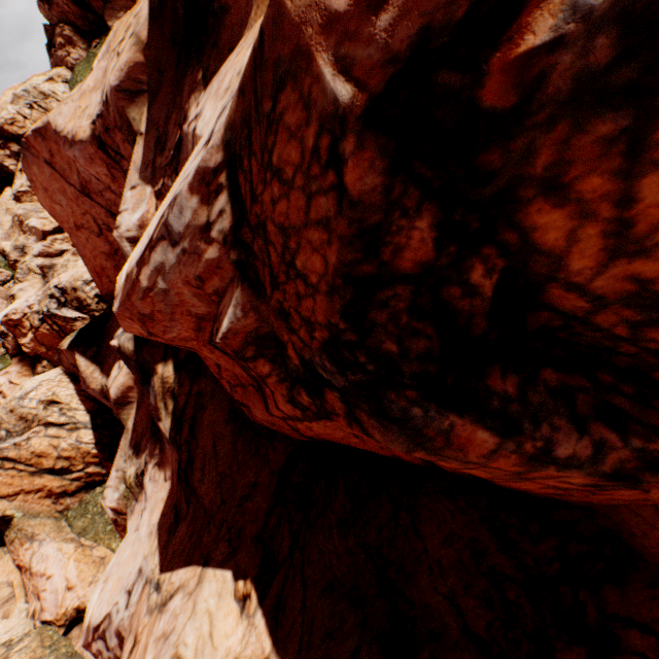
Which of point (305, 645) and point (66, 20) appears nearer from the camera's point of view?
point (305, 645)

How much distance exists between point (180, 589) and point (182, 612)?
2.36 feet

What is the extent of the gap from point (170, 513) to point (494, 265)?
1473cm

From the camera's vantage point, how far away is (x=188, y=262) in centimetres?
633

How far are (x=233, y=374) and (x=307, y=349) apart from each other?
5.65 m

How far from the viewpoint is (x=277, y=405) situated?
7.31m

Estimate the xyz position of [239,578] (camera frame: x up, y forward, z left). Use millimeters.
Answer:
(-6409, 8492, 2322)

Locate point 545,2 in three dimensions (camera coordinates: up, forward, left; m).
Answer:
(2.00, 2.01, -1.32)

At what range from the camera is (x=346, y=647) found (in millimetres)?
6461

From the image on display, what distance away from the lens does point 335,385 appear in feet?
16.0

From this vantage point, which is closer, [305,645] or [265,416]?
[305,645]

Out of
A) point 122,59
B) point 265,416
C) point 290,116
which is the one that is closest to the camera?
point 290,116

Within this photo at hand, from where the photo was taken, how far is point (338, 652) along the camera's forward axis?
6449mm

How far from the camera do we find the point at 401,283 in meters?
3.75

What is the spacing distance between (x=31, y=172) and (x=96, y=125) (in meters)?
10.9

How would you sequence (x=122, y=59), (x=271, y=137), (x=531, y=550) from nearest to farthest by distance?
1. (x=271, y=137)
2. (x=531, y=550)
3. (x=122, y=59)

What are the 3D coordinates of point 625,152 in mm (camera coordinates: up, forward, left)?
(1259, 2350, -2111)

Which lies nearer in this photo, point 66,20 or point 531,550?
point 531,550

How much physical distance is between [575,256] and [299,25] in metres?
3.36

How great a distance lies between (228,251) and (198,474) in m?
9.35

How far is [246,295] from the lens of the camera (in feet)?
18.9

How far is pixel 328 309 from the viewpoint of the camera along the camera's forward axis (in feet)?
13.7

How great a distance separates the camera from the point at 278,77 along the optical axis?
3.49 m
